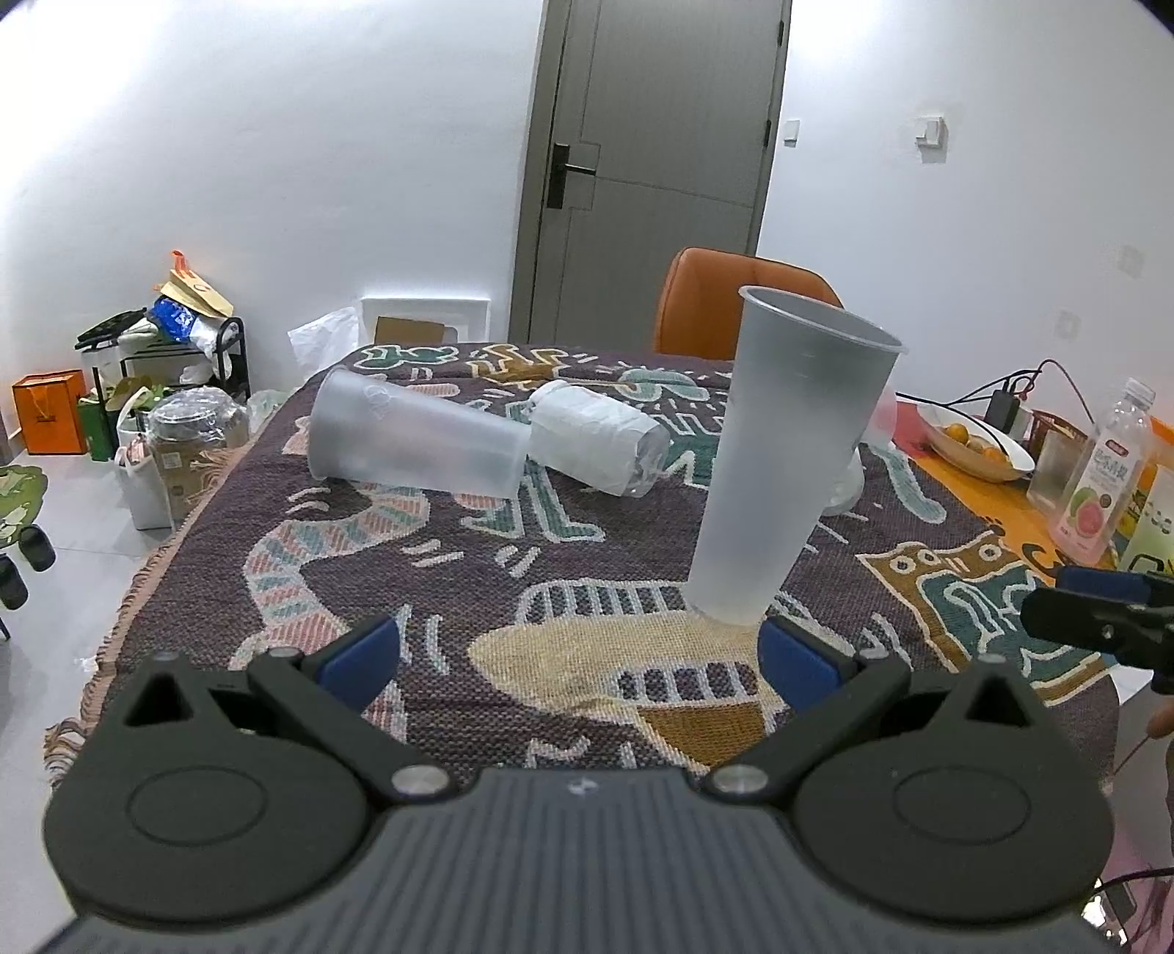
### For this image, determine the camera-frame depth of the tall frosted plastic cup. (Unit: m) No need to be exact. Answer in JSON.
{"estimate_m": 0.25}

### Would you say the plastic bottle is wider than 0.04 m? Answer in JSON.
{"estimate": true}

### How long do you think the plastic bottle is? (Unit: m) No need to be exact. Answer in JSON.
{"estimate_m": 0.11}

